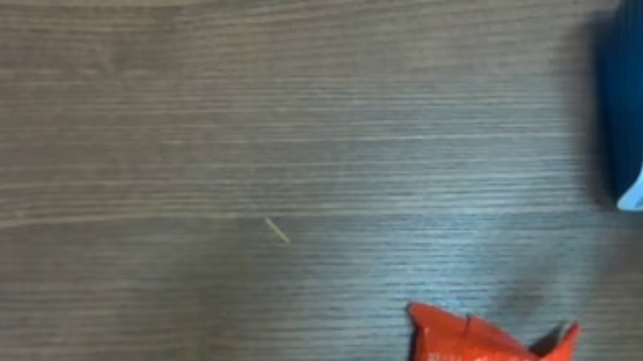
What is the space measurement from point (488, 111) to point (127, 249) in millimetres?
212

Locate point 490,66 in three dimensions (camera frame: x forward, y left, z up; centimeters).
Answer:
(38.4, -9.9, 6.6)

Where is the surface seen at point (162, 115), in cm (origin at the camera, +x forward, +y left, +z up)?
(38.6, 8.5, 3.4)

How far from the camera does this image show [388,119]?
37.9cm

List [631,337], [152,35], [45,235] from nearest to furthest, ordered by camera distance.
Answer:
[631,337], [45,235], [152,35]

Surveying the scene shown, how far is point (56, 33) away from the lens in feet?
1.311

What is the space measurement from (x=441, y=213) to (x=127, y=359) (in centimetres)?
18.4

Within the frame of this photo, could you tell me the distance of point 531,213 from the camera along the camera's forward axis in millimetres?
362

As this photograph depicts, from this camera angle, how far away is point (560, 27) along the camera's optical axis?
388 millimetres

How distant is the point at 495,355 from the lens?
1.009ft

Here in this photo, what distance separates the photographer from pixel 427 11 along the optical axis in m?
0.394

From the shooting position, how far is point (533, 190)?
1.199 feet

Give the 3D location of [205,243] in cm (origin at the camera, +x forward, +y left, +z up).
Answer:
(36.7, 6.1, -3.5)

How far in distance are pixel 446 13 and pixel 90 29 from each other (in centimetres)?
19.8

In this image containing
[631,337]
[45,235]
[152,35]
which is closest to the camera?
[631,337]

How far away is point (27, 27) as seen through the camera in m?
0.401

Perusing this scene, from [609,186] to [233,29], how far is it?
0.231 metres

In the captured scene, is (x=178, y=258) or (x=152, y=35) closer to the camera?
(x=178, y=258)

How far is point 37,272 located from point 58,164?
0.059m

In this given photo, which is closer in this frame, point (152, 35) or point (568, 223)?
point (568, 223)

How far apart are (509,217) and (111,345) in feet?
0.733

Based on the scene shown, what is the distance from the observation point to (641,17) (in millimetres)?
313

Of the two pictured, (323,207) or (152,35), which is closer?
(323,207)
